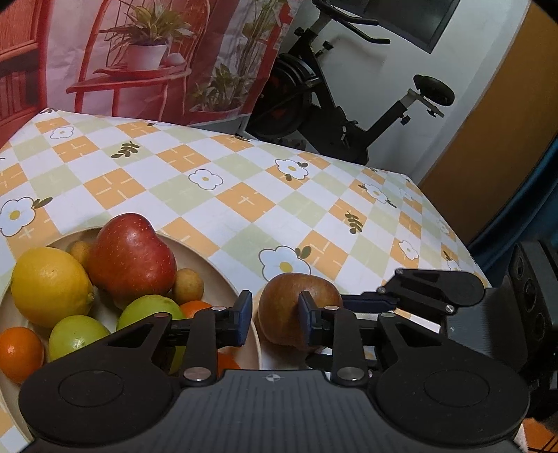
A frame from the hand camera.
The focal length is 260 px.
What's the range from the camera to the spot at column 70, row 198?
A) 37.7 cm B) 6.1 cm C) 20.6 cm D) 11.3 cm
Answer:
C
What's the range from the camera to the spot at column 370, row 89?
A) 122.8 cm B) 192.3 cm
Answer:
A
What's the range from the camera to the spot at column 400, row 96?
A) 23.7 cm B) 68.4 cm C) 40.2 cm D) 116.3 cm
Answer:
D
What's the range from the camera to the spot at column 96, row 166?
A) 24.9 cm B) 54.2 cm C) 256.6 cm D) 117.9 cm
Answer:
A
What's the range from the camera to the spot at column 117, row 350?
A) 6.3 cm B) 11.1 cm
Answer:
A
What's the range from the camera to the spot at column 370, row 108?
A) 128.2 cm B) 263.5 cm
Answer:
A
